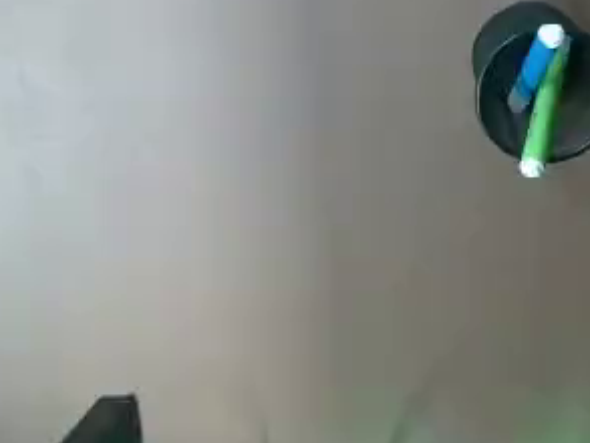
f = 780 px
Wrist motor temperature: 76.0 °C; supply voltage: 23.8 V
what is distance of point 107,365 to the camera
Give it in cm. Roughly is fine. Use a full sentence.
The camera sees point 107,365 at a depth of 73 centimeters.

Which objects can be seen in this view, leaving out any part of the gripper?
a blue marker, a green marker, a black cup, a table

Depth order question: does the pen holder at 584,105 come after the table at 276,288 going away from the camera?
No

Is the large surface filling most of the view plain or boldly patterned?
plain

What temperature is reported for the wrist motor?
76.0 °C

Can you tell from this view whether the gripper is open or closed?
No, only a dark piece at the bottom left edge is clearly visible, so its state can't be told.

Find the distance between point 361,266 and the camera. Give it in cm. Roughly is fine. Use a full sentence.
The z-distance from the camera to point 361,266 is 65 centimeters.

